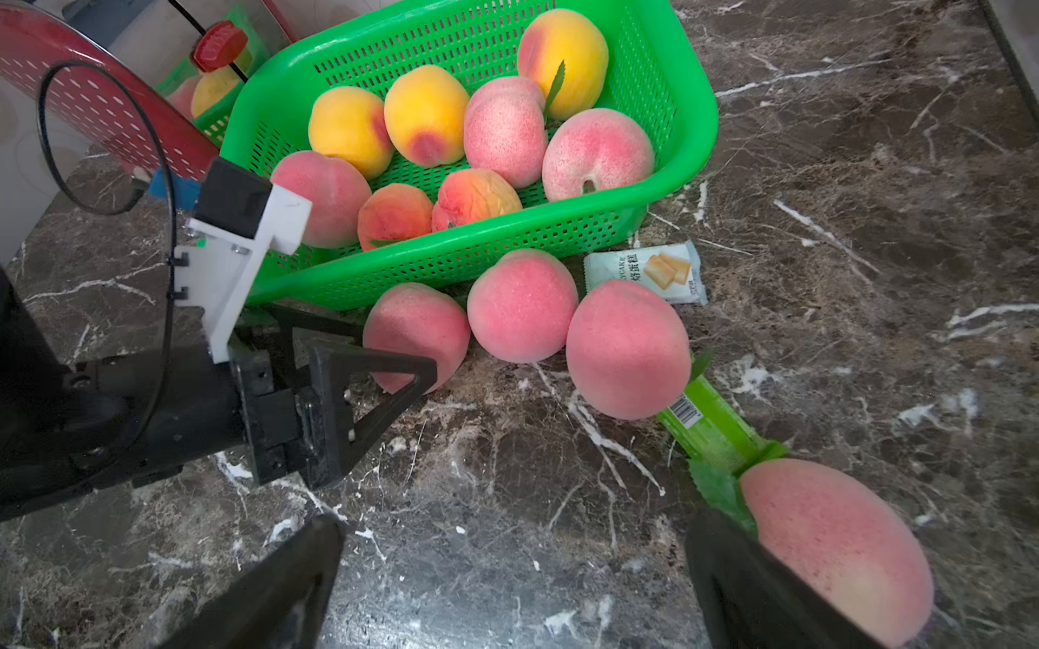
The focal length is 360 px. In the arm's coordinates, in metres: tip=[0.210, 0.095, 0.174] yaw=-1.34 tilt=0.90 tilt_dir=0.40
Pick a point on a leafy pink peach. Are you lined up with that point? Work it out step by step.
Leafy pink peach: at (833, 550)
Going straight down, the gripper lands at: (570, 510)
Error right in the image ≈ 0.118 m
Error up in the image ≈ -0.011 m
Image right, in the arm's axes = (cos(yaw), sin(yaw)) = (cos(-1.34), sin(-1.34)) = (0.229, -0.973)
Image up, in the arm's axes = (-sin(yaw), cos(yaw)) = (0.973, 0.229)
Move = error right · image right + error up · image up = 0.118 · (0.229, -0.973) + (-0.011) · (0.973, 0.229) = (0.016, -0.117) m
New position = tip + move = (0.210, 0.095) + (0.016, -0.117) = (0.226, -0.022) m
Distance to move = √(0.016² + (-0.117)²) = 0.118 m
Lined up (within 0.02 m)? 0.118 ≥ 0.02, so no
